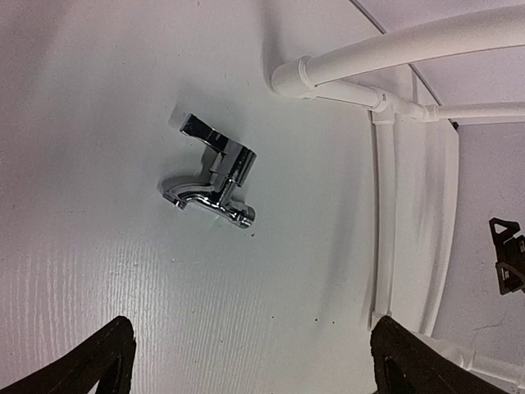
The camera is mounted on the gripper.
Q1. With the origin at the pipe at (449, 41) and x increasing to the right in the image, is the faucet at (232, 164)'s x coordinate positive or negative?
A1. negative

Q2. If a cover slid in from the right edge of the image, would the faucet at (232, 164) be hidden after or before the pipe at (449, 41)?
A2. after

